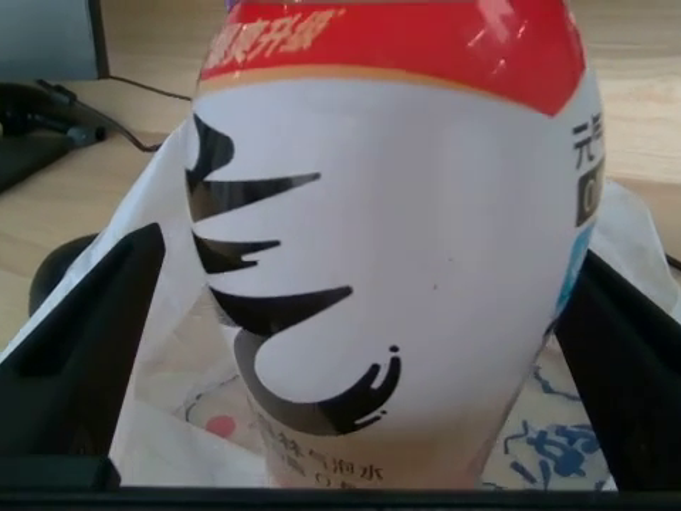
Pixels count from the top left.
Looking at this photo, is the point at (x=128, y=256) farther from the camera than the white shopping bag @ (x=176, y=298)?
no

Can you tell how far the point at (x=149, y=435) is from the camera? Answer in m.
Somewhere near 0.185 meters.

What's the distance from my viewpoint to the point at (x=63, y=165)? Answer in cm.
The camera is 47.6 centimeters from the point at (x=63, y=165).

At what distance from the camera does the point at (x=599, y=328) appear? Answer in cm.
9.6 centimeters.

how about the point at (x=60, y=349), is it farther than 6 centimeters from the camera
yes

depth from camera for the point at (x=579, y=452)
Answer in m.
Close to 0.197 meters.

